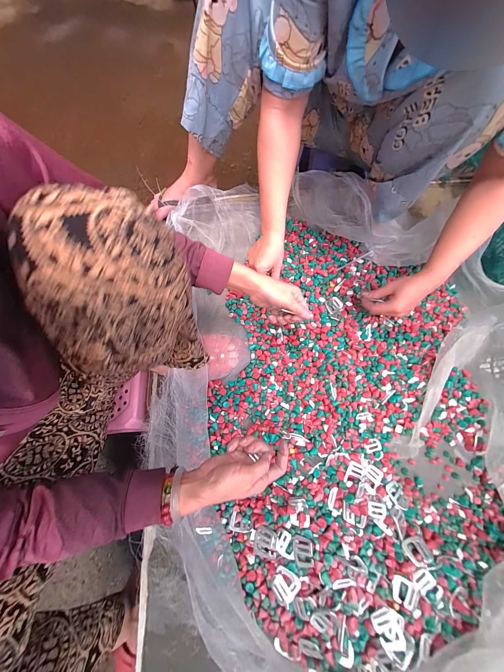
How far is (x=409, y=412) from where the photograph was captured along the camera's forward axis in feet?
1.600

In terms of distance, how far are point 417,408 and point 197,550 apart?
1.648 feet

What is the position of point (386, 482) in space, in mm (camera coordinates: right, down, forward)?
(259, 282, 447)

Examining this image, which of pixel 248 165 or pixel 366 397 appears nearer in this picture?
pixel 366 397

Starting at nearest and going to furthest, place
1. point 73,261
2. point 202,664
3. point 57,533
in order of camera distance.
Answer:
point 73,261 → point 57,533 → point 202,664

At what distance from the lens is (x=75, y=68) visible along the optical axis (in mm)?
1381

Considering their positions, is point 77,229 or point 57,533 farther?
point 57,533

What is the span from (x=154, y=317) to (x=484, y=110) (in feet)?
1.602

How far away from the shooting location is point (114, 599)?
41.6cm

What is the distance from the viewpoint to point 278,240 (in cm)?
46.9

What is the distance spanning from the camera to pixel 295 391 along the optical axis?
500 mm

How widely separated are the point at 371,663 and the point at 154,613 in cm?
36.0

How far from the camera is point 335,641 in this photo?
35.4 cm

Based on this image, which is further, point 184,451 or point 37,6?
point 37,6

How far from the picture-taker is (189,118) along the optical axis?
44.0 cm

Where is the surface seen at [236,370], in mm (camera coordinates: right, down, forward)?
(-35, 76, 514)

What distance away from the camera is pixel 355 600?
0.352 metres

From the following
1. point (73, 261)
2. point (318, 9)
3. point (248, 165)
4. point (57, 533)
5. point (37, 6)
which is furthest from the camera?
point (37, 6)

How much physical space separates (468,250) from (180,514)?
2.094 ft

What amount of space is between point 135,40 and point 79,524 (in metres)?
2.232

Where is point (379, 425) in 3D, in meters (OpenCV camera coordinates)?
(0.262, 0.183, 0.475)

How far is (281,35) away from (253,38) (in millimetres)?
96

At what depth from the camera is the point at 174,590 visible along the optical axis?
391mm
